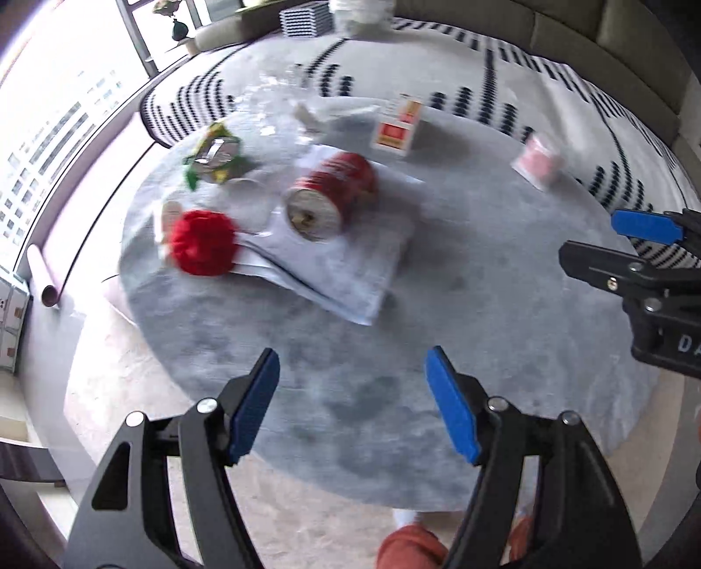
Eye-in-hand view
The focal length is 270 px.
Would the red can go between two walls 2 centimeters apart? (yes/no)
No.
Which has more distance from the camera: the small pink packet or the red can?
small pink packet
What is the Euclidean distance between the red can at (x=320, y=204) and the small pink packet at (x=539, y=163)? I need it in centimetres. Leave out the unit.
31.4
